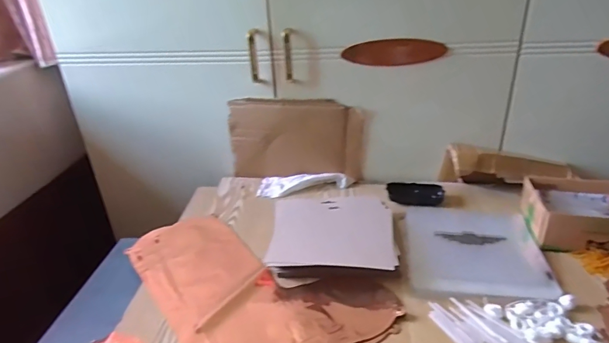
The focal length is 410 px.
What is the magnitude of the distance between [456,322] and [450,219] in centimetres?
24.0

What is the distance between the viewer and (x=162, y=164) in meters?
1.005

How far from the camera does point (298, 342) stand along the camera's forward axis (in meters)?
0.529

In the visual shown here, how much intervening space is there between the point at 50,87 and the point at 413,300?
973 millimetres

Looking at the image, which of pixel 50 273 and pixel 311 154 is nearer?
pixel 311 154

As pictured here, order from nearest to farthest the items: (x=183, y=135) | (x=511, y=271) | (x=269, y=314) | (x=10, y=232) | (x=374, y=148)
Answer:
(x=269, y=314) < (x=511, y=271) < (x=374, y=148) < (x=183, y=135) < (x=10, y=232)

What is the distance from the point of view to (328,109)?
0.836m

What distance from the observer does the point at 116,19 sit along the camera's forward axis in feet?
2.918

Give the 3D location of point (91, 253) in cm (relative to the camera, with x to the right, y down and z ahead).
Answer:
(-73.2, 28.0, 141.6)

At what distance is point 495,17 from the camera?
0.769 m

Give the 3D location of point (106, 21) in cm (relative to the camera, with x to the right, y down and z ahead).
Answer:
(-42.6, -32.1, 88.6)

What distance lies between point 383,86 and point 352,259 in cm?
36.4

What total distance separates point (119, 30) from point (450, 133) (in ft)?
2.432

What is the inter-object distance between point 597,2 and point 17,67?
1340 millimetres

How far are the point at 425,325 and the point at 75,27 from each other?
0.881 m

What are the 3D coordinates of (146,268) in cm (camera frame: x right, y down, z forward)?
(-26.1, 16.1, 68.1)

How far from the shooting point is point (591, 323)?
1.785 feet

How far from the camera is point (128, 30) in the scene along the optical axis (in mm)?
904

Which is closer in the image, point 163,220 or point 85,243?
point 163,220

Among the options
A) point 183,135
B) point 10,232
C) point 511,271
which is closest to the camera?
point 511,271

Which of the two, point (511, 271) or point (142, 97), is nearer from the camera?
point (511, 271)

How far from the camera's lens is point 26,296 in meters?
1.155

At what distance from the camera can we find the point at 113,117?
94.3cm
